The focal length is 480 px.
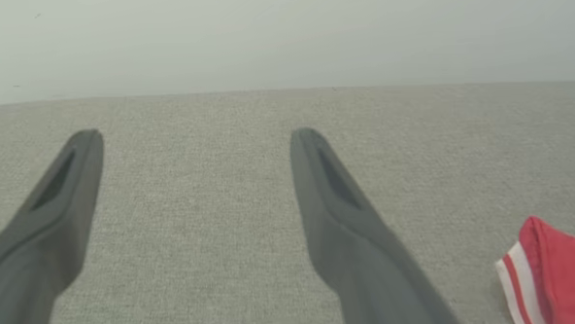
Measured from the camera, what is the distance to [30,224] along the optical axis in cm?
7.4

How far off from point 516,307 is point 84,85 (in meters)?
0.646

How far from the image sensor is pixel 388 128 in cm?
42.0

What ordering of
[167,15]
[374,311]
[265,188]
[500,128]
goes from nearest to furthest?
1. [374,311]
2. [265,188]
3. [500,128]
4. [167,15]

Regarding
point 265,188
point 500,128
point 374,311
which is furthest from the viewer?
point 500,128

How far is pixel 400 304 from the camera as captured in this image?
0.070 meters

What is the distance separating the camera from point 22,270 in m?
0.068

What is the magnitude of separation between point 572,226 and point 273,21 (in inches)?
17.99

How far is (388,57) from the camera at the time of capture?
0.700m

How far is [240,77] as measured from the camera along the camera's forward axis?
2.312 feet

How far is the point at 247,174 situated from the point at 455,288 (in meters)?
0.157

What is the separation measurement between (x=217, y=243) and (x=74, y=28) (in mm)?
507

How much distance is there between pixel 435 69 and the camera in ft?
2.343

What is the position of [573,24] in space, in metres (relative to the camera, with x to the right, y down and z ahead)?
(0.389, -0.190, 0.689)

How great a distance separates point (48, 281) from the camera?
7.4 cm

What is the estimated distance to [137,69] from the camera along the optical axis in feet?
2.272

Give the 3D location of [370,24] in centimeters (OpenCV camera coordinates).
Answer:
(11.5, -19.2, 66.9)

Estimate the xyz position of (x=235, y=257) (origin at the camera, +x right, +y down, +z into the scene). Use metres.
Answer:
(-0.031, 0.056, 0.290)

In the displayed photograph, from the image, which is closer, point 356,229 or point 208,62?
point 356,229

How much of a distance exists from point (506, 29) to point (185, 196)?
0.552 meters

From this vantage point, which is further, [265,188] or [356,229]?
[265,188]

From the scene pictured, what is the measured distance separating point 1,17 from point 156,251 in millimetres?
554
